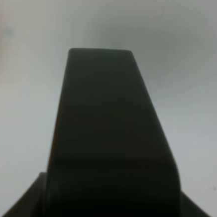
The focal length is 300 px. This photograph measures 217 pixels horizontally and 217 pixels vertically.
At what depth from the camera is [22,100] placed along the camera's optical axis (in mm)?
226

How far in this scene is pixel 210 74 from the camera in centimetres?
21.4

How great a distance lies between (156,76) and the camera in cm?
21.5

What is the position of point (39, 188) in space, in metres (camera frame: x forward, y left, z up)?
(0.100, 0.023, -0.027)

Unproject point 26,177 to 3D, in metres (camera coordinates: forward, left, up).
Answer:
(0.259, 0.071, -0.061)

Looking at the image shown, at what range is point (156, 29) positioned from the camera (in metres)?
0.201

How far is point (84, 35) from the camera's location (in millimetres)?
203

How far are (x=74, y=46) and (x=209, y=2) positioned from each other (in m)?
0.091

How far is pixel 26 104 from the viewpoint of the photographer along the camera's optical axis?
8.94 inches

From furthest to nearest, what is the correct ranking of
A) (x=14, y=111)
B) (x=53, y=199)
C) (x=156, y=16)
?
(x=14, y=111) → (x=156, y=16) → (x=53, y=199)

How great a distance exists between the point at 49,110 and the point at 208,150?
0.129 metres

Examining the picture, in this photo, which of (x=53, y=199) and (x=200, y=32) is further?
(x=200, y=32)

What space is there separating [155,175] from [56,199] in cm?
2.6

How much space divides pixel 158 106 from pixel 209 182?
0.273 feet

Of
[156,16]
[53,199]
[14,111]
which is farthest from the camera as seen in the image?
[14,111]

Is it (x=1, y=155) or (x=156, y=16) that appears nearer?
(x=156, y=16)

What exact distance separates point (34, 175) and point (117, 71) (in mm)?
164

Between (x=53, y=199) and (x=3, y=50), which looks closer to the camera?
(x=53, y=199)

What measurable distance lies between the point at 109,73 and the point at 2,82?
12.2 cm

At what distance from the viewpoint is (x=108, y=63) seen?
0.135 metres

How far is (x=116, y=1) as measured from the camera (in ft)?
0.634

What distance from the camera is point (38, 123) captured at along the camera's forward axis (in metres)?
0.234

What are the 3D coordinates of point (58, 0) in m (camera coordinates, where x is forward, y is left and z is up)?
(0.193, 0.032, 0.069)
